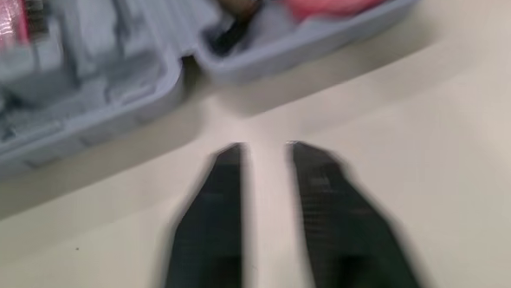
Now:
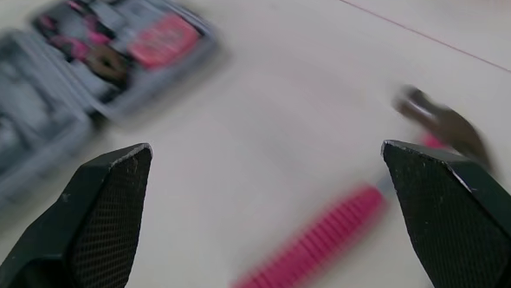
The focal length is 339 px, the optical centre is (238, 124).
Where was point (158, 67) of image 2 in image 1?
[317, 16]
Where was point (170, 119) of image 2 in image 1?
[312, 114]
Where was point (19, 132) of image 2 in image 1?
[67, 50]
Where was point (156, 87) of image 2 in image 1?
[305, 51]
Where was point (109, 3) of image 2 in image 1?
out of view
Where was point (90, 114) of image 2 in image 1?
[184, 60]
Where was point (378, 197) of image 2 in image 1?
out of view
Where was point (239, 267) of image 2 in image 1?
out of view
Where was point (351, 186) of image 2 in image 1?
out of view
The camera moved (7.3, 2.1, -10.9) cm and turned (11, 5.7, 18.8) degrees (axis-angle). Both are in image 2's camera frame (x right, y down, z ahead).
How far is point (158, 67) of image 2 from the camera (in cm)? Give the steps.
In image 1: (317, 16)
Lens distortion: small
Corrected for the turn = (317, 16) rotated by (-11, -5.7, -18.8) degrees = (254, 71)
Parallax in x = 254 − 158 = 96 px
Pixels from centre = 254 − 238 = 16 px
Depth = (focal length × move right − pixels from centre × move ahead) / parallax = (339 × 7.3 − 16 × (-10.9)) / 96 = (2474.7 − (-174.4)) / 96 = 2649.1 / 96 = 27.6 cm
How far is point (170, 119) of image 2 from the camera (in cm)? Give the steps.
In image 1: (312, 114)
Lens distortion: small
Corrected for the turn = (312, 114) rotated by (-11, -5.7, -18.8) degrees = (282, 160)
Parallax in x = 282 − 170 = 112 px
Pixels from centre = 282 − 238 = 44 px
Depth = (focal length × move right − pixels from centre × move ahead) / parallax = (339 × 7.3 − 44 × (-10.9)) / 112 = (2474.7 − (-479.6)) / 112 = 2954.3 / 112 = 26.4 cm
